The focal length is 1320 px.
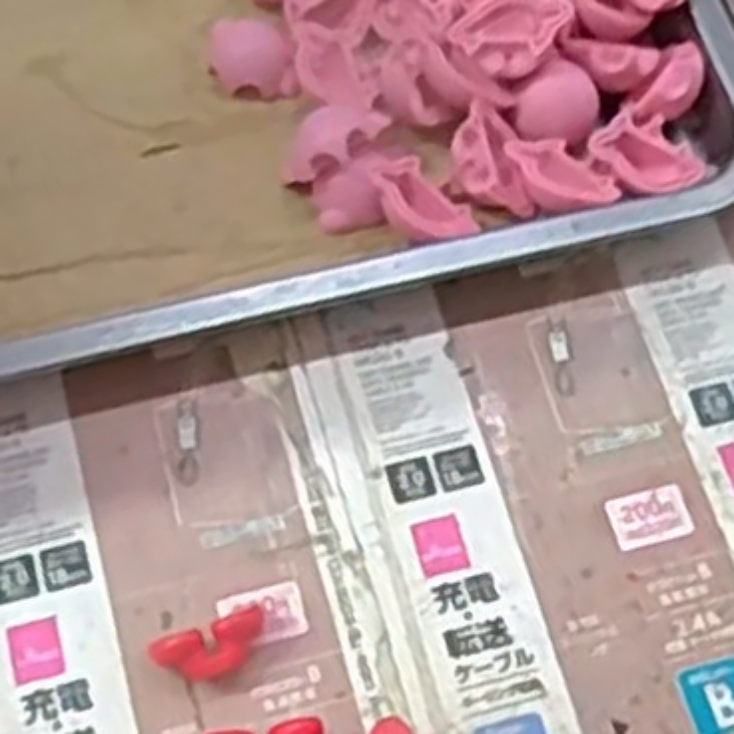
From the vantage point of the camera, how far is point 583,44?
431mm

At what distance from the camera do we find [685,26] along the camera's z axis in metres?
0.44

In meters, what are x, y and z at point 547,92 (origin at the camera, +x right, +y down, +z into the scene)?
(0.058, -0.088, 0.427)

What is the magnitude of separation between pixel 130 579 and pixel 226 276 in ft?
0.33

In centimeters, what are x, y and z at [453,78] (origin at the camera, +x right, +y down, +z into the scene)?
(2.8, -9.1, 42.4)

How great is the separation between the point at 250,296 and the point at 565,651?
137 millimetres

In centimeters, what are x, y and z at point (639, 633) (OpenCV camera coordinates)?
(7.7, 7.5, 36.7)

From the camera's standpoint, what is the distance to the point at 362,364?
1.324 ft

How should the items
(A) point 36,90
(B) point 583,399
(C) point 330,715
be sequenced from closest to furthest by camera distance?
(C) point 330,715 → (B) point 583,399 → (A) point 36,90

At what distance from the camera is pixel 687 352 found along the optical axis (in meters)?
0.41

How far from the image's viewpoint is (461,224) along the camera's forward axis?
1.360 ft

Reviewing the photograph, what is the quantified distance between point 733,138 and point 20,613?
0.26m

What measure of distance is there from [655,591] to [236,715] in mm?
123

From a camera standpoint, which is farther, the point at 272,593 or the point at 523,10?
the point at 523,10

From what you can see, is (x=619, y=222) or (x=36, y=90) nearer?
(x=619, y=222)

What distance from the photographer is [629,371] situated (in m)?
0.40

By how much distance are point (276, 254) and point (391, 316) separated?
0.04 m

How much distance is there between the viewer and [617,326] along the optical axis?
41.1 centimetres

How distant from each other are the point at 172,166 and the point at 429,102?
0.281 feet

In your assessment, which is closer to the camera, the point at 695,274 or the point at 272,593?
the point at 272,593

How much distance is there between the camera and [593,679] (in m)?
0.36

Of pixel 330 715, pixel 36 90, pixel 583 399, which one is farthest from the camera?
pixel 36 90

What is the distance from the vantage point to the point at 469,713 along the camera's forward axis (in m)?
0.35
